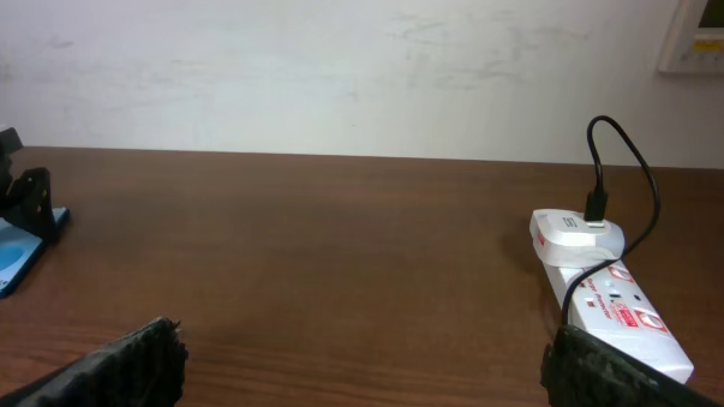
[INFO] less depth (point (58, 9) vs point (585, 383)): point (585, 383)
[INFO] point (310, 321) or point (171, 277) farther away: point (171, 277)
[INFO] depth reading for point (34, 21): 59.0cm
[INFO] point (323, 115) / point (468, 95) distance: 21.9cm
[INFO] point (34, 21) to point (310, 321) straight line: 64.5cm
